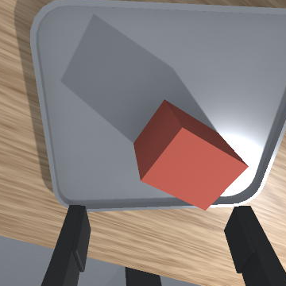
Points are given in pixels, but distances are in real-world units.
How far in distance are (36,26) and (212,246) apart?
0.30 meters

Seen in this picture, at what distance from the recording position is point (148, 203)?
0.25 meters

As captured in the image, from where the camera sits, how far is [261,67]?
19.7cm

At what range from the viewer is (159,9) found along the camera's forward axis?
16.0 cm

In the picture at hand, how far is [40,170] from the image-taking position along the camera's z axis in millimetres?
219

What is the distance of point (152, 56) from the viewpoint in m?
0.18

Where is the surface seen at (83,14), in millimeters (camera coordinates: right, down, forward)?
(-41, -88, 161)

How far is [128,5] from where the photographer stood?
0.16 meters

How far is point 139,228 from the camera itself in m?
0.27

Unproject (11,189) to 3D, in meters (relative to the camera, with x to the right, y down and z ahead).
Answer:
(-0.128, 0.045, 0.225)

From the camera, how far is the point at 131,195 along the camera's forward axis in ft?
0.80

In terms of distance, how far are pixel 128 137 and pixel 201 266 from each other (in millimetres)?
224

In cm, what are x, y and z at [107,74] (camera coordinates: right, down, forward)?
(-2.7, -5.3, 18.2)

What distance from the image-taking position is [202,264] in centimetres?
32.2

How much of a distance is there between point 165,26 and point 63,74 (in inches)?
3.26
